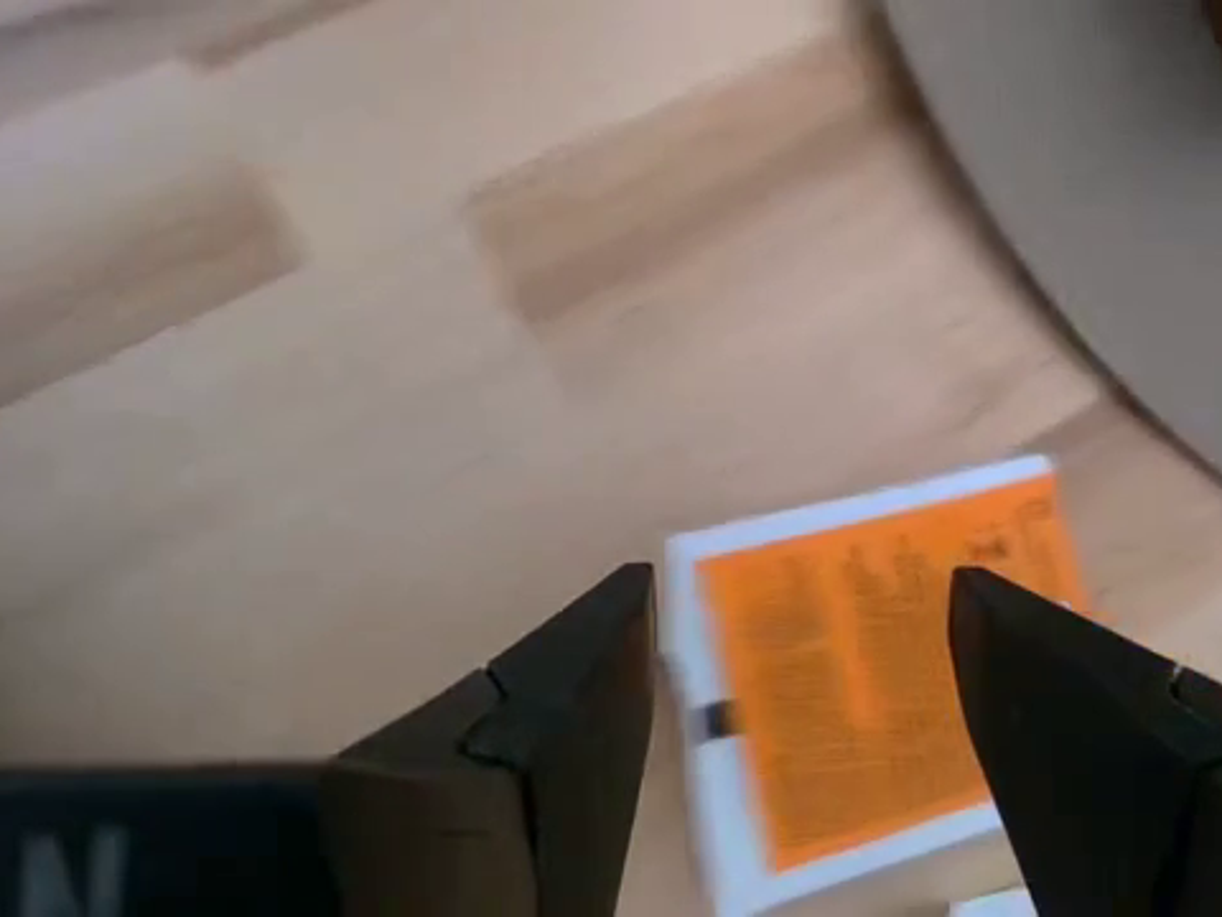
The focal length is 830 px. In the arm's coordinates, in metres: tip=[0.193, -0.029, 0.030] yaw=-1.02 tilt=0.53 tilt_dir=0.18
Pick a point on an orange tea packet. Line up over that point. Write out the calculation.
Orange tea packet: pixel (874, 668)
Going straight down, the gripper lands at: (742, 603)
Gap right in the image ≈ 0.024 m
Gap up in the image ≈ -0.012 m
Image right, in the arm's axes = (cos(yaw), sin(yaw)) = (cos(-1.02), sin(-1.02)) = (0.523, -0.852)
Image up, in the arm's axes = (-sin(yaw), cos(yaw)) = (0.852, 0.523)
Move = gap right * image right + gap up * image up = 0.024 * (0.523, -0.852) + (-0.012) * (0.852, 0.523) = (0.002, -0.027) m
Target = tip + move = (0.193, -0.029) + (0.002, -0.027) = (0.195, -0.056) m
Length of the move = sqrt(0.002^2 + (-0.027)^2) = 0.027 m
Lined up before the move (within 0.02 m)? 0.027 >= 0.02, so no
